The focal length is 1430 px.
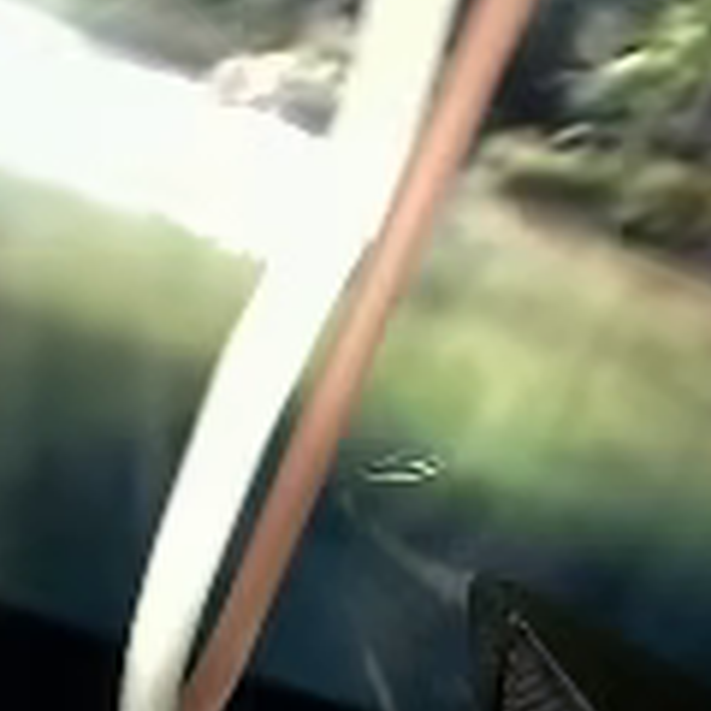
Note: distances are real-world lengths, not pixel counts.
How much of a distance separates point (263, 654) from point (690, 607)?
0.07 m

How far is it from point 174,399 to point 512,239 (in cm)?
5.6

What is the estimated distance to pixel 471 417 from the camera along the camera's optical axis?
22.4 cm

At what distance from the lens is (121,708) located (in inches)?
9.09

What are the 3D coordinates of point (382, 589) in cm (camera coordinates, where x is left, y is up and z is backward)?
(-0.4, -3.8, -23.0)

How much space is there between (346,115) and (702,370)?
0.223 feet

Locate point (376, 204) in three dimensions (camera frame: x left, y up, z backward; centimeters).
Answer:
(-0.3, 2.2, -21.3)

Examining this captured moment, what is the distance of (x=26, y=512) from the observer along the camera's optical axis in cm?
22.0

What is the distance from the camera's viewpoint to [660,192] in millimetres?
217

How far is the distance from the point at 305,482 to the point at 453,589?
30 millimetres

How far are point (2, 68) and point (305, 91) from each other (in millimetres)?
44

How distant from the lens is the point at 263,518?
225 millimetres

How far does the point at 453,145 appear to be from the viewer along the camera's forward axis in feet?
0.69

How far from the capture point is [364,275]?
0.22m

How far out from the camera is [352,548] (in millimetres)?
228

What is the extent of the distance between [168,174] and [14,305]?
0.03 metres

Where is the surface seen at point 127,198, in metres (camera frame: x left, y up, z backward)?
(0.034, 0.023, -0.209)

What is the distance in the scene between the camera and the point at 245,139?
20.8 centimetres
